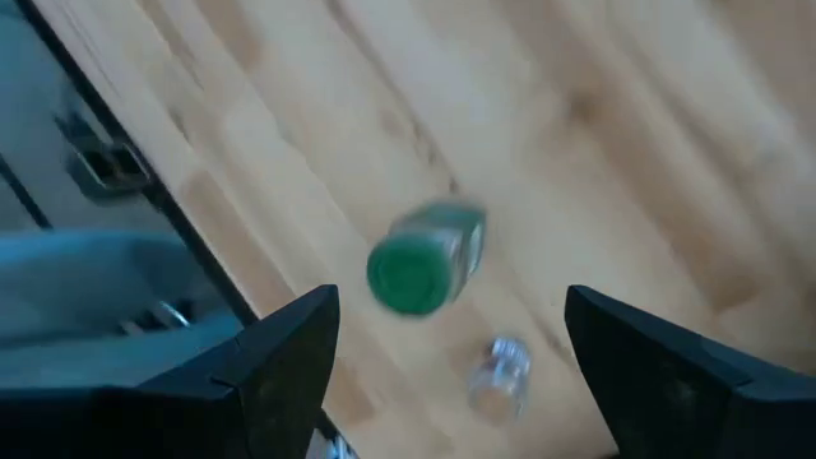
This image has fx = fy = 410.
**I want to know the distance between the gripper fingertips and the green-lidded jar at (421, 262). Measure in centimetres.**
Approximately 9.2 centimeters

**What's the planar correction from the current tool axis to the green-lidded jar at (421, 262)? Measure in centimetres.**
Left by 0.8 centimeters and down by 2.9 centimeters

